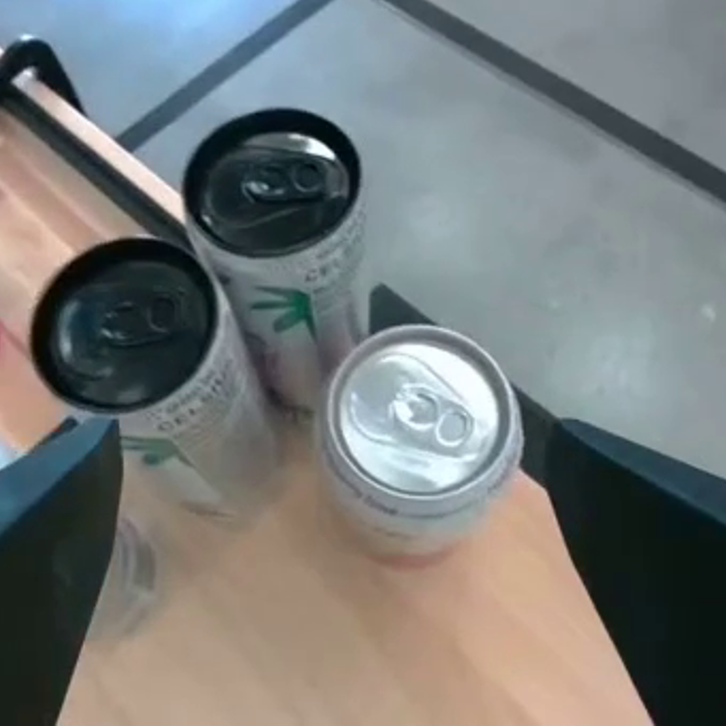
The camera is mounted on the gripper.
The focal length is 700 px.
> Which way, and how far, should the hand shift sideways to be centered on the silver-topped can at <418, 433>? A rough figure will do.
Approximately 1 inch to the right.
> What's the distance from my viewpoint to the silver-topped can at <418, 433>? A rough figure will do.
8 inches, roughly.
